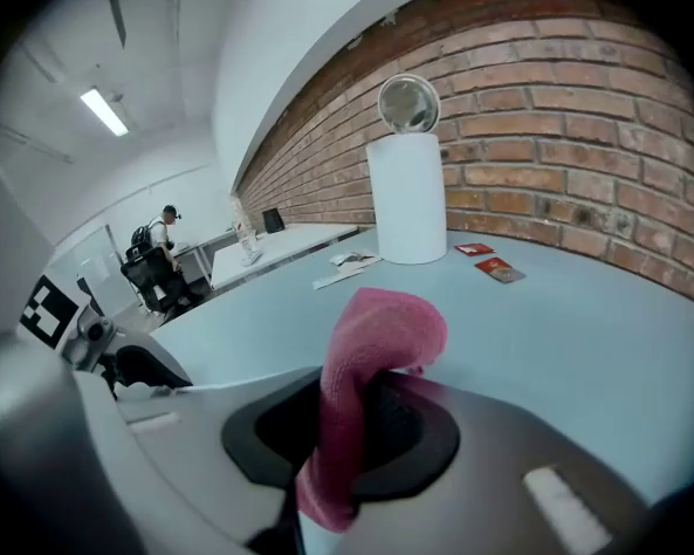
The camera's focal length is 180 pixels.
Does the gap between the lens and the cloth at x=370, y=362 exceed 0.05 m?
yes
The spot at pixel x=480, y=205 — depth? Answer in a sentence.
From the lens, the spot at pixel x=480, y=205 is about 0.359 m away.
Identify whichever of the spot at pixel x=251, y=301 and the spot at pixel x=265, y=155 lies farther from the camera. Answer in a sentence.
When the spot at pixel x=251, y=301 and the spot at pixel x=265, y=155 are compared by camera distance, the farther is the spot at pixel x=265, y=155.
